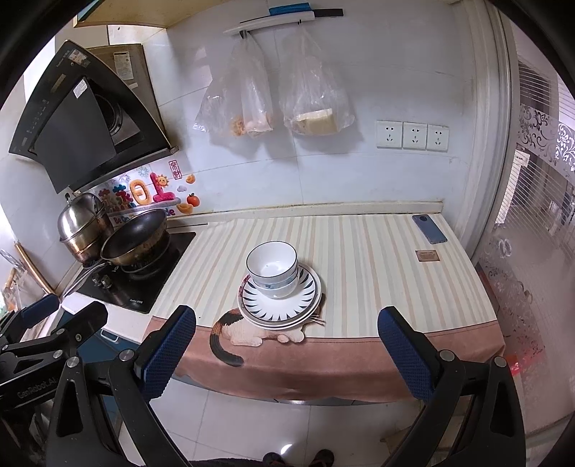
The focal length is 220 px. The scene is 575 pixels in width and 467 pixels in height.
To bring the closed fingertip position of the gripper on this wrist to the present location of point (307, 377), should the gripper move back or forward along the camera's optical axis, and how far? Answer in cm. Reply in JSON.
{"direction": "forward", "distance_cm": 27.8}

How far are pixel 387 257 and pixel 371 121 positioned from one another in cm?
41.4

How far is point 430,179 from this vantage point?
2.133ft

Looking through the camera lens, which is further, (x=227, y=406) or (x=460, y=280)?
(x=227, y=406)

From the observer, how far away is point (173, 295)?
618 mm

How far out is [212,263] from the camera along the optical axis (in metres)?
0.704

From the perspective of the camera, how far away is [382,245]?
642mm

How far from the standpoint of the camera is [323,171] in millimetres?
710

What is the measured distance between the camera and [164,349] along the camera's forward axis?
0.076 m

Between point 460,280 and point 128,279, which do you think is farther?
point 128,279

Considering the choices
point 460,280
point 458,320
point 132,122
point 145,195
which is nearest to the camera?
point 458,320

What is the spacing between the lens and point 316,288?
51.2cm

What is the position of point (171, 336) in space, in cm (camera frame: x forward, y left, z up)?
(8.4, 5.1, -4.1)

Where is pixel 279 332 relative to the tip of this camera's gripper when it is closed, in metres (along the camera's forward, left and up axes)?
(0.354, 0.017, -0.169)

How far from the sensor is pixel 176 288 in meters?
0.640

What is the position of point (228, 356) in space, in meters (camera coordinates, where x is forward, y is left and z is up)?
(0.449, 0.131, -0.258)

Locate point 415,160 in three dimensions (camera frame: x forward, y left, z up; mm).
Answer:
(619, -436, 279)

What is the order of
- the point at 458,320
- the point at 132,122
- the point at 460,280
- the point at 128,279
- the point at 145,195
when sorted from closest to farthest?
the point at 458,320 → the point at 460,280 → the point at 132,122 → the point at 128,279 → the point at 145,195

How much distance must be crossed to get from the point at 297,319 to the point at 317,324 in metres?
0.059

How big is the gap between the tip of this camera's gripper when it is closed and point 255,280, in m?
0.355

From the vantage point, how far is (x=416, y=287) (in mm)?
503

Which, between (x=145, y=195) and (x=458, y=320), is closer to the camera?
(x=458, y=320)

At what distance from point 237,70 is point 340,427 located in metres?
1.472

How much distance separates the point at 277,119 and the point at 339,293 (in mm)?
537

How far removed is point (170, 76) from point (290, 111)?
1.460ft

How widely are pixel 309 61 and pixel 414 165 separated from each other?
0.473m

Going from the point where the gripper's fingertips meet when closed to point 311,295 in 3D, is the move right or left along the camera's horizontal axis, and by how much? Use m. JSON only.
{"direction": "right", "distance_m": 0.059}
